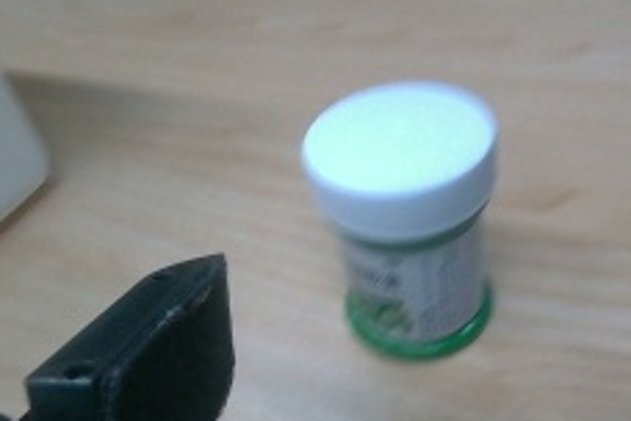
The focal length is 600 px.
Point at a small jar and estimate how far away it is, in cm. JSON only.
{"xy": [399, 145], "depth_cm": 12.3}
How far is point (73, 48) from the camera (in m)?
0.312
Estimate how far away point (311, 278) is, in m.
0.175
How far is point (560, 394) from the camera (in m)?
0.141
